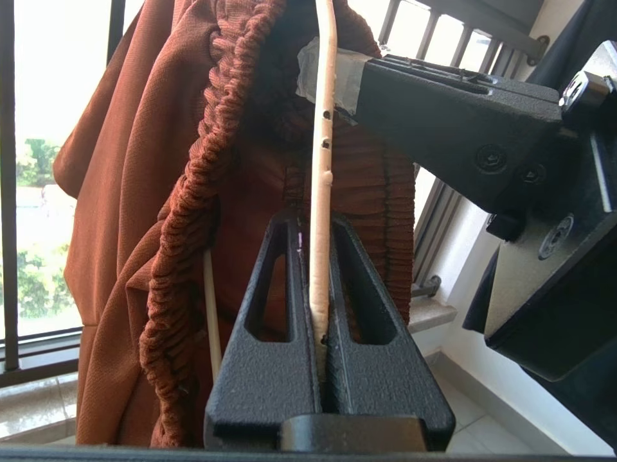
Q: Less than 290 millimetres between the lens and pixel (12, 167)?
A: nope
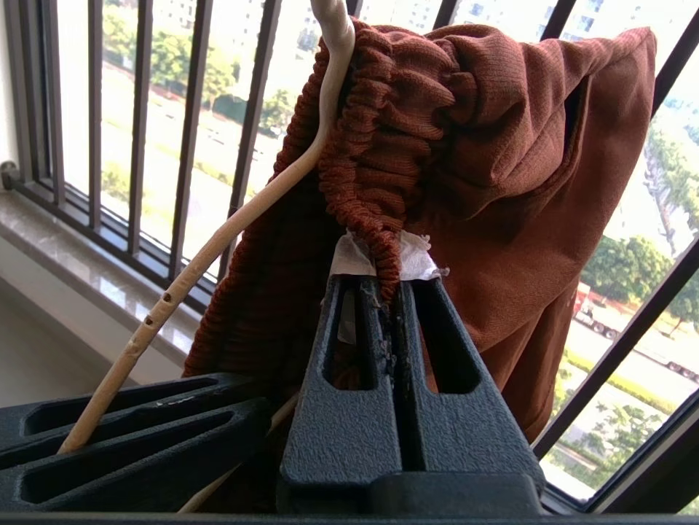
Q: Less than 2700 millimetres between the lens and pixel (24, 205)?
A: yep
